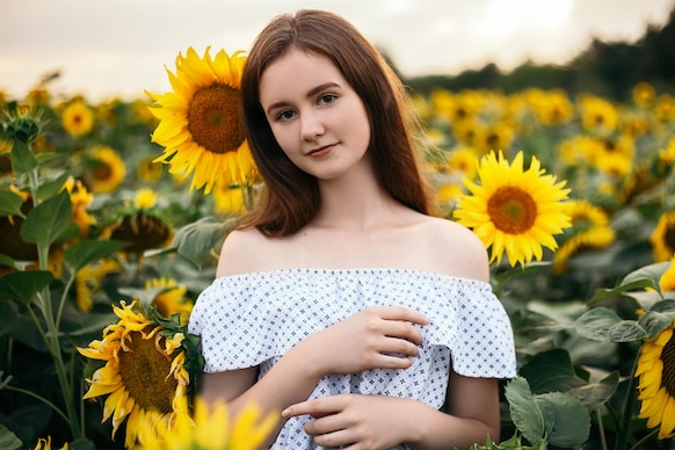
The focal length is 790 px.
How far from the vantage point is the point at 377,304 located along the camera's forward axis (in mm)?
1768

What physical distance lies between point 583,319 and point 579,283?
1.76 m

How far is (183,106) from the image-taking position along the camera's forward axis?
82.6 inches

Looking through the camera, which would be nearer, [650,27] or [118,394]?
[118,394]

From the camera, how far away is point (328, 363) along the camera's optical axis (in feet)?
5.39

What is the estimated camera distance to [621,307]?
2875mm

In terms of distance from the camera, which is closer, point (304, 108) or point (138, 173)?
point (304, 108)

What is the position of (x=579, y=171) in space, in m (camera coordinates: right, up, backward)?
(1.43, 0.32, -4.67)

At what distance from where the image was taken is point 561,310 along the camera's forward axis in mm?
2291

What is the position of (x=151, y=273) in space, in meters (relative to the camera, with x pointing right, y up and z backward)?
(-0.67, -0.17, -2.87)

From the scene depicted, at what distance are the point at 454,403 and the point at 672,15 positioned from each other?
10622 millimetres

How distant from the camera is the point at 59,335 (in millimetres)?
2065

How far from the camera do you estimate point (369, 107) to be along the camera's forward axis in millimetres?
1921

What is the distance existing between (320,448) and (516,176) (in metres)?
0.94

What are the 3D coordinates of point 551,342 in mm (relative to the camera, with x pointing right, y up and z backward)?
(614, -338, -2268)

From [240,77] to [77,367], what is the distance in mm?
1002

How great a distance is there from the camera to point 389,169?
2017 millimetres

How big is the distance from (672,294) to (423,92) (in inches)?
453

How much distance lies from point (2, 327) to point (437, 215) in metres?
1.21

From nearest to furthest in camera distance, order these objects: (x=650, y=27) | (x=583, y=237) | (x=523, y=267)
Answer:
(x=523, y=267) → (x=583, y=237) → (x=650, y=27)

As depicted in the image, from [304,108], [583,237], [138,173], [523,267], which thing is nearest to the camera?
[304,108]

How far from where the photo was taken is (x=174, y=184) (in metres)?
4.40

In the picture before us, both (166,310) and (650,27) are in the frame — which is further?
(650,27)
